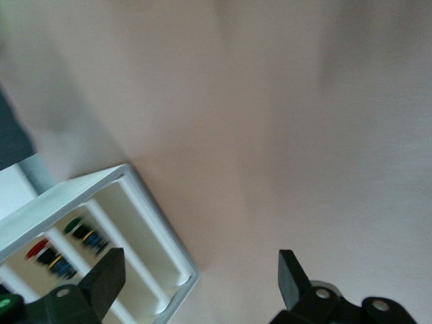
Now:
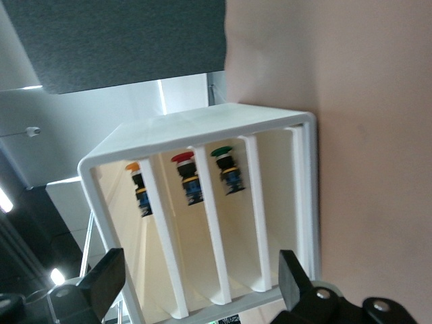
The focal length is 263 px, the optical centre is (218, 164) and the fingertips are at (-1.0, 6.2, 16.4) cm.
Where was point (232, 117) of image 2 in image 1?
[67, 193]
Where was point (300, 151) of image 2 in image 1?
[132, 192]
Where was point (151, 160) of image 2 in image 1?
[9, 264]
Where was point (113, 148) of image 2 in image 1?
out of view
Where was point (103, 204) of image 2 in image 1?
out of view
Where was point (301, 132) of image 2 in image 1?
[126, 179]
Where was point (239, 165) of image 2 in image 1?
[94, 227]
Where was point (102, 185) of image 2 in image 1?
out of view
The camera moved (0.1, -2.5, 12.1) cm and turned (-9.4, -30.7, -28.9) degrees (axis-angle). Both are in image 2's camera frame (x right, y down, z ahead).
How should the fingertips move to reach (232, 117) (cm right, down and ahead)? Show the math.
In image 1: (67, 193)
Lens distortion: small
With the camera's turn undone = (67, 193) rotated by (9.4, 30.7, 28.9) degrees = (231, 115)
Disparity in y = 115 - 117 = -2 px, too small to triangulate
Depth ~ 38.9 cm
Right of the camera = (x - centre x) * depth / focal length = (232 - 218) * 38.9 / 263 = 2.1 cm
Down from the camera = (y - centre y) * depth / focal length = (117 - 164) * 38.9 / 263 = -7.0 cm
Offset = (right, down, depth) - fingertips = (2.1, -7.0, 38.9) - (-1.0, 6.2, 16.4) = (3.1, -13.2, 22.5) cm
If I closed now, would that point be between the fingertips? no
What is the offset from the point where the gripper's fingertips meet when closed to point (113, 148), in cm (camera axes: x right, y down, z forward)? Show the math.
In image 1: out of view, so can't triangulate
Depth ~ 31.2 cm
Right of the camera ~ -12.6 cm
Down from the camera ~ -2.0 cm
Offset = (right, down, depth) - fingertips = (-12.6, -2.0, 31.2) - (-1.0, 6.2, 16.4) = (-11.6, -8.2, 14.8) cm
If I closed now, would that point be between the fingertips? no
